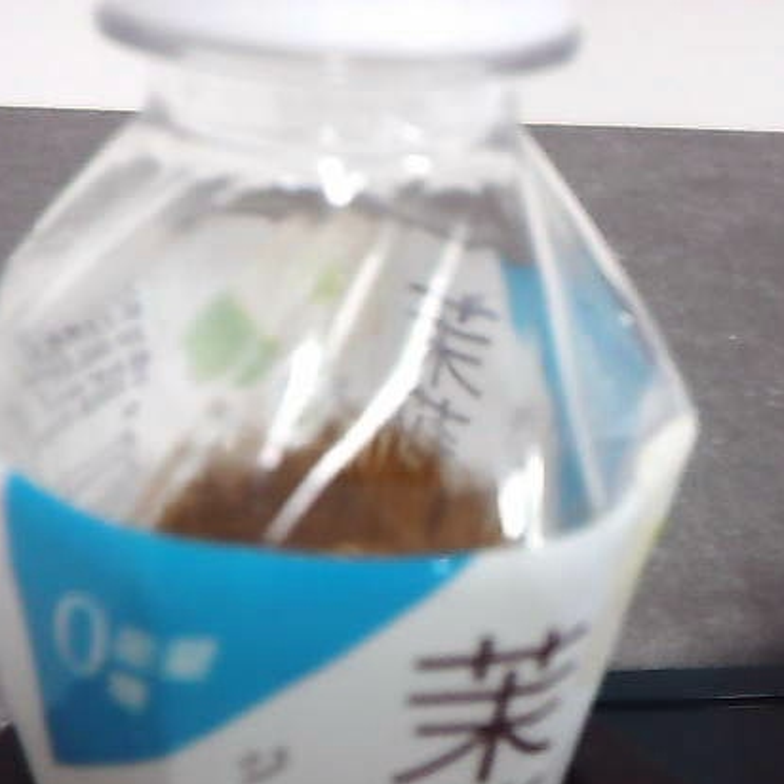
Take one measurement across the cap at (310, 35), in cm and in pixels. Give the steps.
Physical size: about 28.3 cm
Opposite edges: (109, 35), (575, 35)
Size in pixels = 575 - 109 = 466 px
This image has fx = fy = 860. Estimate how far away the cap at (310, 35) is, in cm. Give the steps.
Depth = focal length * physical size / size in pixels = 860 * 28.3 / 466 = 52.2 cm
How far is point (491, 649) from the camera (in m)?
0.061
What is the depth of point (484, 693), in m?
0.063
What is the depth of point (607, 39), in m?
0.542
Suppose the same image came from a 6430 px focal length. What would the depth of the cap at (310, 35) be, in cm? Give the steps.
Depth = focal length * physical size / size in pixels = 6430 * 28.3 / 466 = 390.5 cm
